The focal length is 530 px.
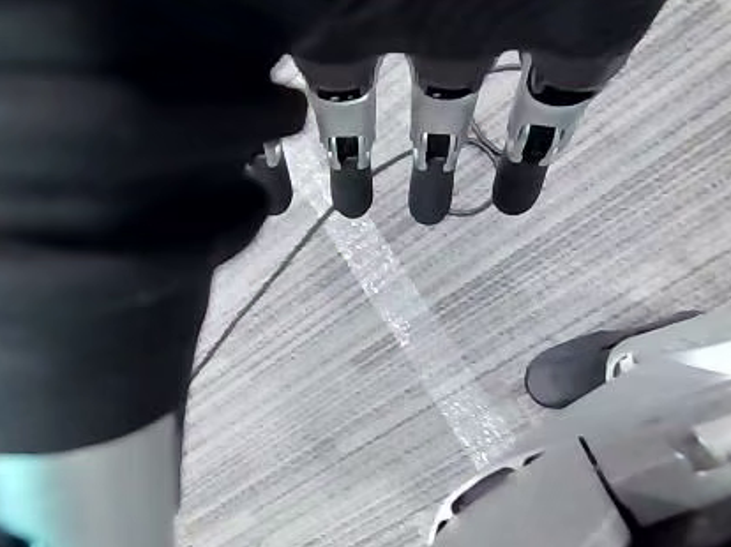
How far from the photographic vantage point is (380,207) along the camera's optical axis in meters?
0.62

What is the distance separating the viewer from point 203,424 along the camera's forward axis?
26.04 inches

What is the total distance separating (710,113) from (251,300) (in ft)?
1.70

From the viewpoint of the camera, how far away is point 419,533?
578mm

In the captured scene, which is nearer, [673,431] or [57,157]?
[57,157]

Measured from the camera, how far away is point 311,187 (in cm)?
63.9

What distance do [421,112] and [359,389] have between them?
1.609ft

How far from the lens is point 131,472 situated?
0.206 ft

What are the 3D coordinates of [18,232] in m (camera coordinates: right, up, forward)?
(-0.033, 0.004, 0.048)

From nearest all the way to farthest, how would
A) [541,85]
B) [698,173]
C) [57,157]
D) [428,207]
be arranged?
1. [57,157]
2. [541,85]
3. [428,207]
4. [698,173]

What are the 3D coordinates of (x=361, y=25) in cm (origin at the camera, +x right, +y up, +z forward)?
(-0.1, 3.9, 8.7)

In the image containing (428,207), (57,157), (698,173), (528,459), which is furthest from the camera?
(698,173)

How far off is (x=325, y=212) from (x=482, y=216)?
0.18 metres

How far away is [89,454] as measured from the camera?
0.06 metres

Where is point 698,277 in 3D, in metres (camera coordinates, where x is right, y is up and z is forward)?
(0.315, -0.005, 0.528)

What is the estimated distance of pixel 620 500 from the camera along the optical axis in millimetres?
129

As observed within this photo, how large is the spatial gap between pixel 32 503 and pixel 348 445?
0.57 meters

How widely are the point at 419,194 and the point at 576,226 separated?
0.42 meters

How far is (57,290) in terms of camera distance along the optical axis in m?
0.05

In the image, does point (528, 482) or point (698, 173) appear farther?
point (698, 173)

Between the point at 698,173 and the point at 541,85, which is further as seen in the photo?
the point at 698,173

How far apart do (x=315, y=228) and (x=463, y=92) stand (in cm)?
50.2

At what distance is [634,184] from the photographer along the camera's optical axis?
54.9 cm
